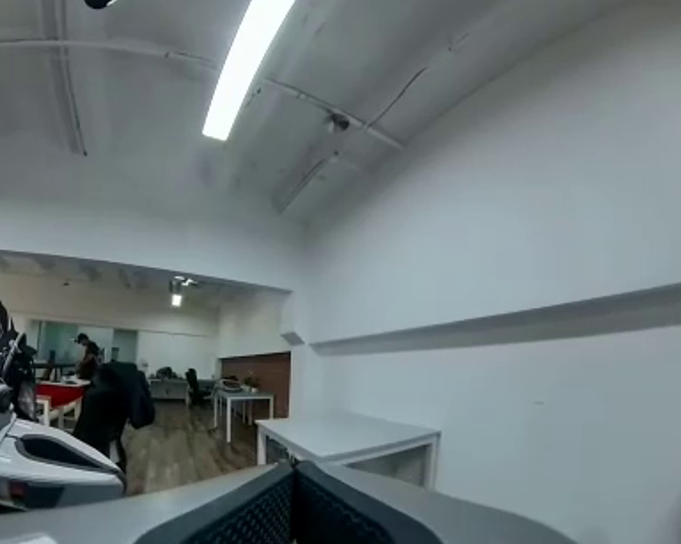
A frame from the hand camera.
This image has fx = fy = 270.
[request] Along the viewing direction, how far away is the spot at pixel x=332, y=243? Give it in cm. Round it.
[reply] Roughly 302 centimeters from the viewpoint.
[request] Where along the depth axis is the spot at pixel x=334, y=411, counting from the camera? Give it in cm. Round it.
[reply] I'd say 255 centimeters.
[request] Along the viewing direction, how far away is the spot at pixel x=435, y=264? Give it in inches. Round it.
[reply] Looks like 73 inches.
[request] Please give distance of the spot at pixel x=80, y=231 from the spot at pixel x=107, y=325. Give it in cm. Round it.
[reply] I get 350 centimeters.
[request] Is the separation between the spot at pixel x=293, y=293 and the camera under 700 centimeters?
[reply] yes
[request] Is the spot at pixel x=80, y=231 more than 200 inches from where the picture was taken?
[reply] no
